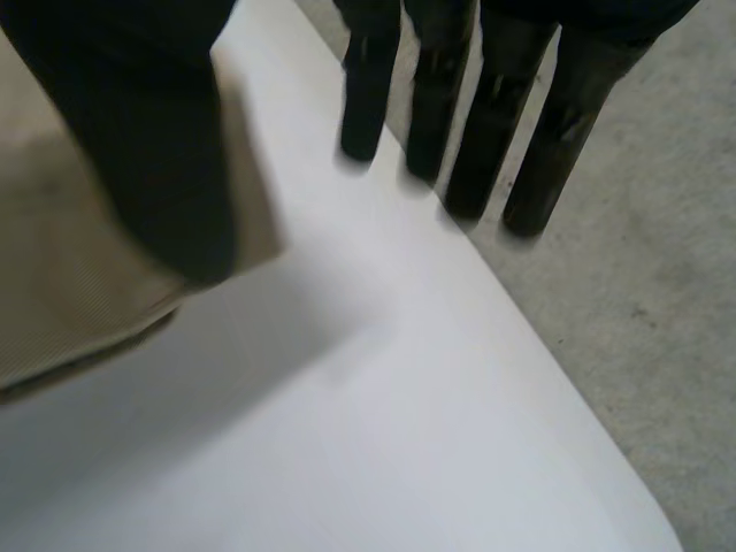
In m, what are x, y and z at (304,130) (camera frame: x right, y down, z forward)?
(-0.053, -0.126, 0.403)

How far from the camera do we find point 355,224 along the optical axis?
37.2 centimetres

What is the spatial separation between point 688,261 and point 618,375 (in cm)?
14.6

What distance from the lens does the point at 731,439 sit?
1.577ft

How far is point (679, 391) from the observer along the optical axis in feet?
1.619

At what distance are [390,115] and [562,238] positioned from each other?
0.844 ft

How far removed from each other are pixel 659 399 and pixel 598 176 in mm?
259

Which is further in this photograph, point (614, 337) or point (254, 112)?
point (614, 337)

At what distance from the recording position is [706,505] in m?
0.503

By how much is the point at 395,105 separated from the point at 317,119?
16.8 cm

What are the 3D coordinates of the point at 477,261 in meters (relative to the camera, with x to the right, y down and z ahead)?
(0.132, -0.012, 0.527)

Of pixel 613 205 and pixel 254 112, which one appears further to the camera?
pixel 613 205

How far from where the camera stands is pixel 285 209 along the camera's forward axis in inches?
12.42

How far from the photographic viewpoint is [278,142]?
36.1cm

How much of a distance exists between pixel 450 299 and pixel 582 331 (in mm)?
208

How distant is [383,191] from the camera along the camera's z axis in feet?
1.480

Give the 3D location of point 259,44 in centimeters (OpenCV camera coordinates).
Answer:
(-10.2, -22.1, 43.7)

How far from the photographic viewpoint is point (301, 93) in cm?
44.2

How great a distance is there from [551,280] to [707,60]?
0.849 feet

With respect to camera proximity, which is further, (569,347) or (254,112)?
(569,347)

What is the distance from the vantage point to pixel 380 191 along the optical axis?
44.4 cm
